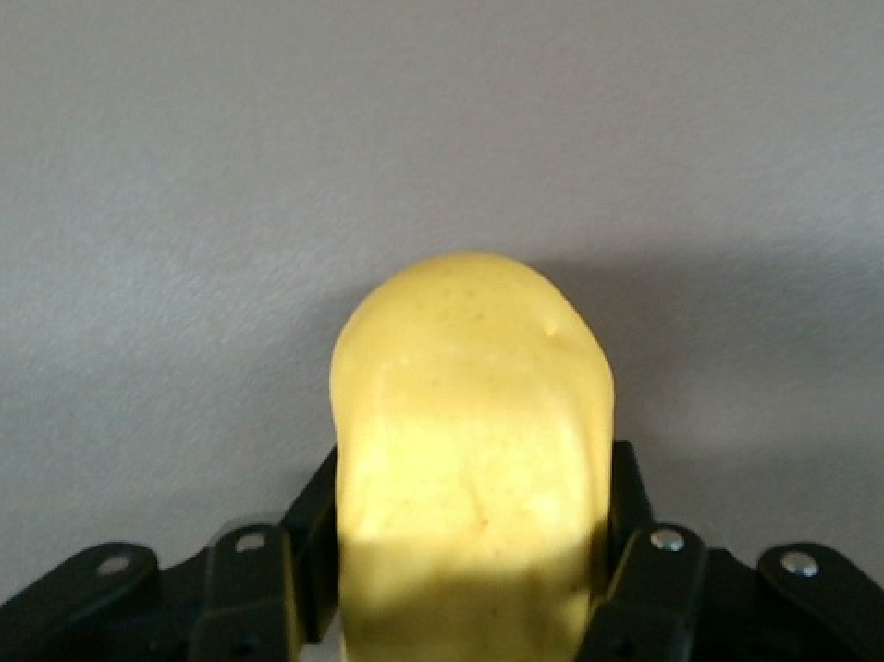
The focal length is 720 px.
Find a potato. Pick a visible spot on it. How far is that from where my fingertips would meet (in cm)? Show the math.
Where the fingertips would meet: at (484, 510), depth ≈ 16.4 cm
Potato: at (472, 383), depth ≈ 12.2 cm
Ahead = object depth - fingertip depth = 12.2 - 16.4 = -4.2 cm
Right of the fingertips ≈ 0.1 cm
Down from the fingertips ≈ -3.8 cm
Straight-line distance = sqrt(ahead^2 + right^2 + down^2) = sqrt((-4.2)^2 + 0.1^2 + (-3.8)^2) = 5.7 cm
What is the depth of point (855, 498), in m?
0.17
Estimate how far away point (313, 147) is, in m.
0.17
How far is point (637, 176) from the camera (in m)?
0.17
